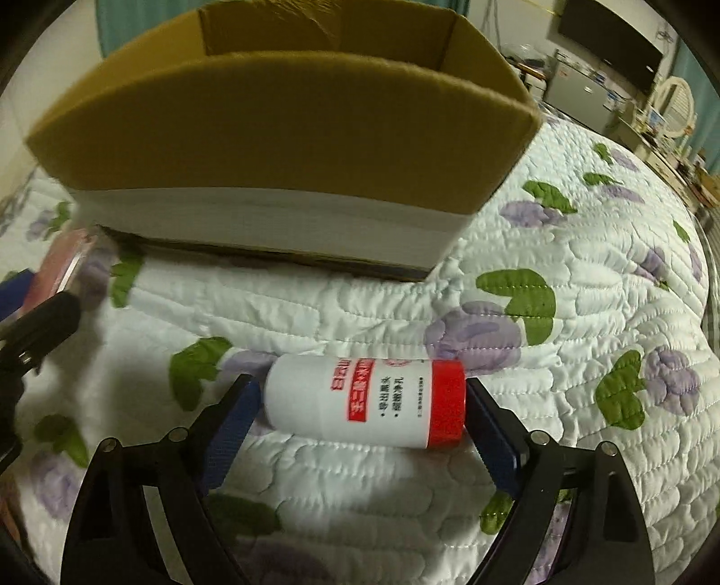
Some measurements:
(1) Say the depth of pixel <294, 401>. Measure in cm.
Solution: 9.5 centimeters
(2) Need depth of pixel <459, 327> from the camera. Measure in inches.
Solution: 4.7 inches
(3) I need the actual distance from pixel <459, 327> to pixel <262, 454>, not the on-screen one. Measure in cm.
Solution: 10.4 centimeters
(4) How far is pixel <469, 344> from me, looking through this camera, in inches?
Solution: 4.6 inches
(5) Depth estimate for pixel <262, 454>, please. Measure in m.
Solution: 0.102 meters
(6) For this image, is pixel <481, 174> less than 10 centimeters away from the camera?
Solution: yes
